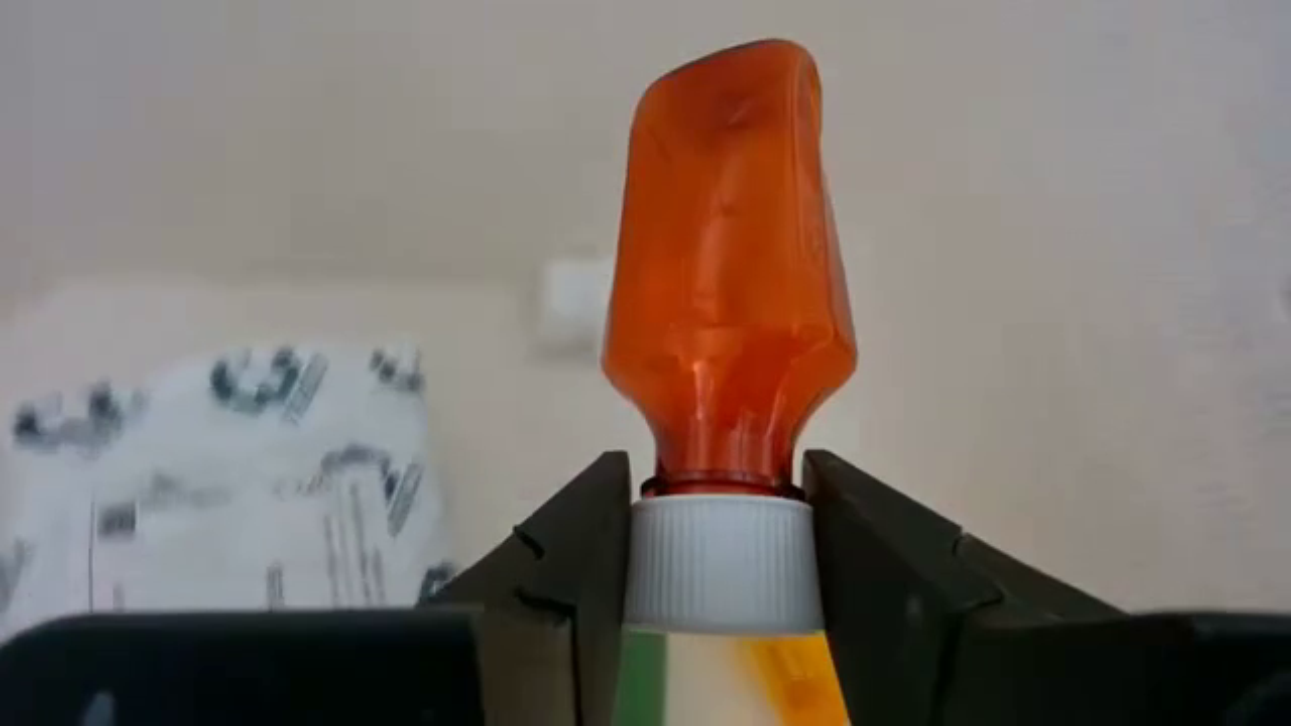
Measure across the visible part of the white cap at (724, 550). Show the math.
Physical span ≈ 1.7 cm
Edges: (724, 495), (724, 634)
Span in pixels = 634 - 495 = 139 px
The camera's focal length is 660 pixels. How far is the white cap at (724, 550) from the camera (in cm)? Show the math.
Depth = focal length · physical span / span in pixels = 660 · 1.7 / 139 = 8.1 cm
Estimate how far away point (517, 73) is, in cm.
33.1
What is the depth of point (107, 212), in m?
0.26
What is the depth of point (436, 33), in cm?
33.0
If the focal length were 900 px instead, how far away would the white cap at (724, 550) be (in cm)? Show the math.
Depth = focal length · physical span / span in pixels = 900 · 1.7 / 139 = 11.0 cm
